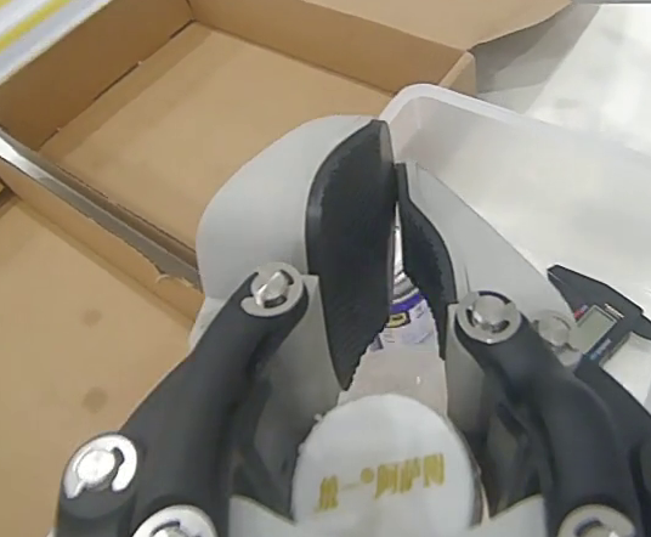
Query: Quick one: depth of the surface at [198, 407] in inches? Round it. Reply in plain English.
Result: The range from the camera to the surface at [198, 407] is 3 inches.
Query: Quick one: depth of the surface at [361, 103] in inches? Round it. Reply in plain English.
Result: The range from the camera to the surface at [361, 103] is 18 inches.
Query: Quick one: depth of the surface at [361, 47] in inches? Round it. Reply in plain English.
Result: The range from the camera to the surface at [361, 47] is 17 inches.
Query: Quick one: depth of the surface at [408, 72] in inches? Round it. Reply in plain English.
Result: The range from the camera to the surface at [408, 72] is 17 inches.
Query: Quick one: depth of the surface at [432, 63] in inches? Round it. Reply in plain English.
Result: The range from the camera to the surface at [432, 63] is 16 inches.
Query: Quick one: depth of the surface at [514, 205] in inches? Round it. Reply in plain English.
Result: The range from the camera to the surface at [514, 205] is 15 inches.
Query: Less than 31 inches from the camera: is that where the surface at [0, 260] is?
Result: yes
